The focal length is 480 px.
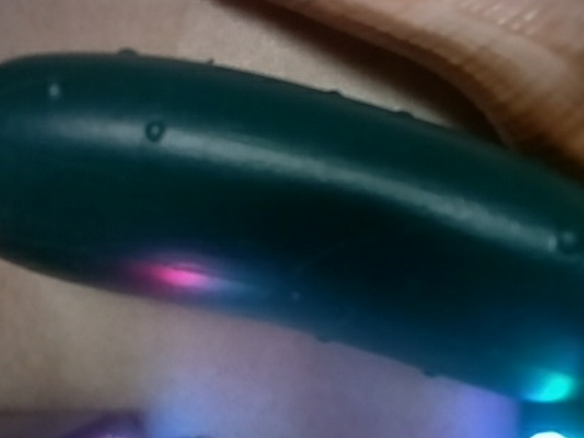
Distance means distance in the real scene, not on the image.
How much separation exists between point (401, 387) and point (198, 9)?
5.7 centimetres

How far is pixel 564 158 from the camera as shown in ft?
0.162

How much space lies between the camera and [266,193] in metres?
0.041

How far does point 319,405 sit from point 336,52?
4.7 cm

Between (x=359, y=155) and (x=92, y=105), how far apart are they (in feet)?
0.076

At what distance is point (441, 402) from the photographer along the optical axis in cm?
6.0

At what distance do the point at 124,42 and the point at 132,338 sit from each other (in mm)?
39

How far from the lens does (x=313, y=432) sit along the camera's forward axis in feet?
0.197

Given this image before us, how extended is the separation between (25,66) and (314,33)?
3.5 cm

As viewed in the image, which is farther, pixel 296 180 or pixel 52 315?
pixel 52 315

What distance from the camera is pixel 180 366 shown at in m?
0.061

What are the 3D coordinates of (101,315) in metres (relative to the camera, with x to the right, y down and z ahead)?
(-0.025, 0.012, 0.061)

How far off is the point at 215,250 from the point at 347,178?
13 millimetres

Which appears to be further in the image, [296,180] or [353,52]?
[353,52]

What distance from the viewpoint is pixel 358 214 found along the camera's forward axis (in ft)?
0.133

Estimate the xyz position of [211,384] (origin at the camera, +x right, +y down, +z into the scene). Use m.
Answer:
(-0.011, 0.021, 0.061)

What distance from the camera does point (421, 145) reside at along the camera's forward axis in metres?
0.042

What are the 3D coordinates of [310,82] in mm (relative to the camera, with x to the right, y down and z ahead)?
(2, -18, 63)

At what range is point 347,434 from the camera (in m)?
0.060

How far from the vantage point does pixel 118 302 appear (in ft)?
0.203
